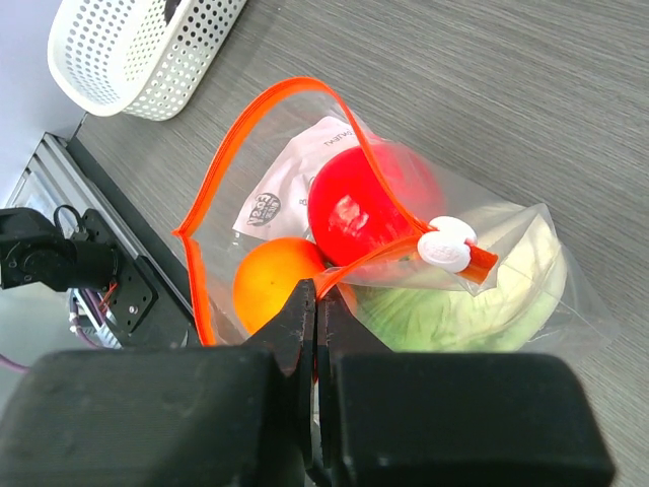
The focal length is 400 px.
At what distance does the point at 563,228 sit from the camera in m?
0.305

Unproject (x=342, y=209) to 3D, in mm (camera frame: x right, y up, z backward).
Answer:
(9, 18, -219)

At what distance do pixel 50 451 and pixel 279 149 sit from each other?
0.425 m

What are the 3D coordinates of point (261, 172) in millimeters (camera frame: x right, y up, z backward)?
(-73, 79, -445)

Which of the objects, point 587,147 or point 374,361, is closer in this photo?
point 374,361

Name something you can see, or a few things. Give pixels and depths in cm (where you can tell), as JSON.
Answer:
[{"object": "lettuce", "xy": [478, 303]}, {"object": "orange-red zipper", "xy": [211, 180]}, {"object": "orange fruit", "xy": [273, 284], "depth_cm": 21.7}, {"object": "red fruit", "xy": [369, 204], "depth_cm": 21.0}]

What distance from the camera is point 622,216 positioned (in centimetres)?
28.9

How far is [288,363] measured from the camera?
0.237ft

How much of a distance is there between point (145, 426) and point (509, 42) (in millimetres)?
402

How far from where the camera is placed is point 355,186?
0.711 feet

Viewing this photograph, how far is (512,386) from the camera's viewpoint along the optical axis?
0.033m

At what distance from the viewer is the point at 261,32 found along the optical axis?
474 millimetres

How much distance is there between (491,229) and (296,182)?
15.9cm

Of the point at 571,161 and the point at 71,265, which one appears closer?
the point at 571,161

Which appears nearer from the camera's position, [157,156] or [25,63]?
[157,156]

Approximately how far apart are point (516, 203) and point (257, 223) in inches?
8.26

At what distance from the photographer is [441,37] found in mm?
370

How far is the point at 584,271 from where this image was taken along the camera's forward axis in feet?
0.968
